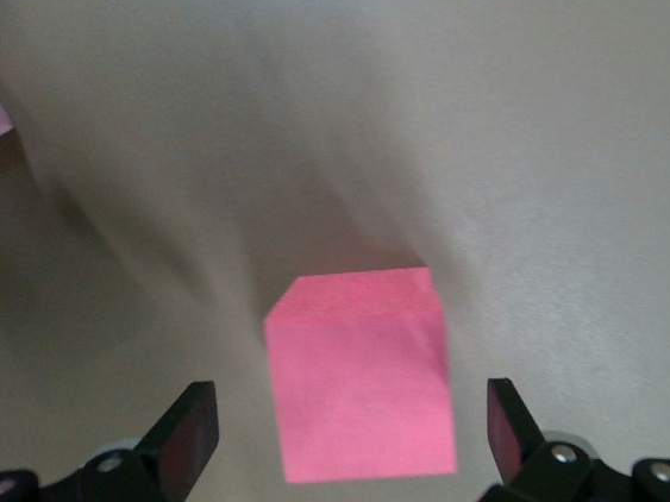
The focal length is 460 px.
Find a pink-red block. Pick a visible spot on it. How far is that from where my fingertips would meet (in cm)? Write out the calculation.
Where the fingertips would meet: pixel (353, 386), depth: about 16.4 cm
Pink-red block: pixel (363, 388), depth: about 15.3 cm
Forward = object depth - fingertip depth = 15.3 - 16.4 = -1.1 cm
Right of the fingertips: about 0.4 cm
Down from the fingertips: about -0.3 cm
Distance = sqrt(forward^2 + right^2 + down^2) = sqrt((-1.1)^2 + 0.4^2 + (-0.3)^2) = 1.2 cm
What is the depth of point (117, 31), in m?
0.197
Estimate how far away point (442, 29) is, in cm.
19.4
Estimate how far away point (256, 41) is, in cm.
19.6
